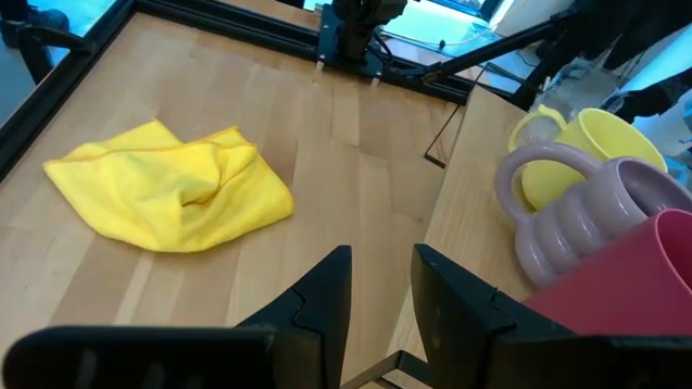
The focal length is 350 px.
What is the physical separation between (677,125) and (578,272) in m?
3.069

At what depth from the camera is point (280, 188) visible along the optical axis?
1.405ft

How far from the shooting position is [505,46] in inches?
24.27

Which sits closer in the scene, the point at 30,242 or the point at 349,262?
the point at 349,262

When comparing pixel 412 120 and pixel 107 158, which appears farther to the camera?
pixel 412 120

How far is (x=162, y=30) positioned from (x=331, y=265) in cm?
63.8

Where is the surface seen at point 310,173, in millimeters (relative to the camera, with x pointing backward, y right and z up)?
(-490, -50, 29)

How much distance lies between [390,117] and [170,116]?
0.350 metres

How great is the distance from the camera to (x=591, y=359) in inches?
1.45

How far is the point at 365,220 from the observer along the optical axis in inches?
18.56

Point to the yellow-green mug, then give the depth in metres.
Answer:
(607,136), 0.335 metres

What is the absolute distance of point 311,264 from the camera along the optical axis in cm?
40.9

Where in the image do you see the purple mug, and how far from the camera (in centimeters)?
(591, 211), 24.0 centimeters

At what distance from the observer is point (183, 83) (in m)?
0.518

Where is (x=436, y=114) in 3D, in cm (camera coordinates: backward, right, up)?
(-67.3, 17.3, 15.3)

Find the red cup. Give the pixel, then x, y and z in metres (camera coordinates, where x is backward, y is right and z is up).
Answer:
[651, 292], at (-0.161, 0.143, -0.046)

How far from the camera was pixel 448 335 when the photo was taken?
7.5 cm

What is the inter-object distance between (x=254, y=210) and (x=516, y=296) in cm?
27.9

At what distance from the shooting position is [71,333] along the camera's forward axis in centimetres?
3.5

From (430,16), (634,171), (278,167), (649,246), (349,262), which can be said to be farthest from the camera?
(430,16)
